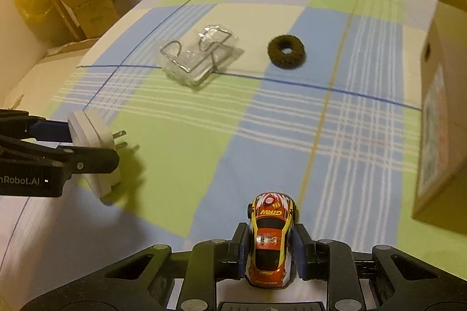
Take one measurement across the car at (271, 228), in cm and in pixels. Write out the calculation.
True span ≈ 4.9 cm
Endpoints: (270, 288), (272, 192)
Span in the image = √((272 − 270)² + (288 − 192)²) = 96 px
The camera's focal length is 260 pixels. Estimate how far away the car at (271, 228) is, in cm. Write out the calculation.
Distance = focal length × true span / span in the image = 260 × 4.9 / 96 = 13.3 cm
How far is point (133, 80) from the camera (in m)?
0.272
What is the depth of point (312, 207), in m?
0.177
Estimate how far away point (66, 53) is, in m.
0.849
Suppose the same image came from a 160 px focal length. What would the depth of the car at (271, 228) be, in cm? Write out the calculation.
Distance = focal length × true span / span in the image = 160 × 4.9 / 96 = 8.2 cm
